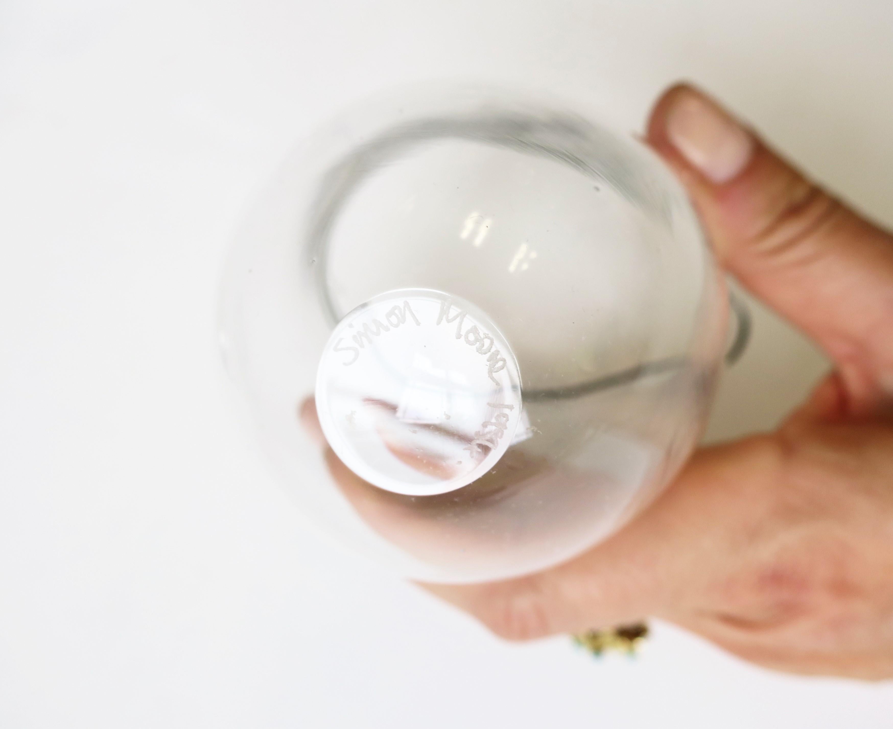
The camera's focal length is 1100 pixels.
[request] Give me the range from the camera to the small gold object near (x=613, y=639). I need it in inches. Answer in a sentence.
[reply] The small gold object near (x=613, y=639) sits 10.6 in from the camera.
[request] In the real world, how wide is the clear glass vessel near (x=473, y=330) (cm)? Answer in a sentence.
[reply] To grasp the clear glass vessel near (x=473, y=330), the gripper must open about 8.3 cm.
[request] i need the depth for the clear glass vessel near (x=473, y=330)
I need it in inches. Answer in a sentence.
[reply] From the viewpoint of this photo, the clear glass vessel near (x=473, y=330) is 6.7 in away.
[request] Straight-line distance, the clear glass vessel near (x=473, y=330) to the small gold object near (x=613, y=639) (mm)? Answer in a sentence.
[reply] The actual distance between the clear glass vessel near (x=473, y=330) and the small gold object near (x=613, y=639) is close to 128 mm.
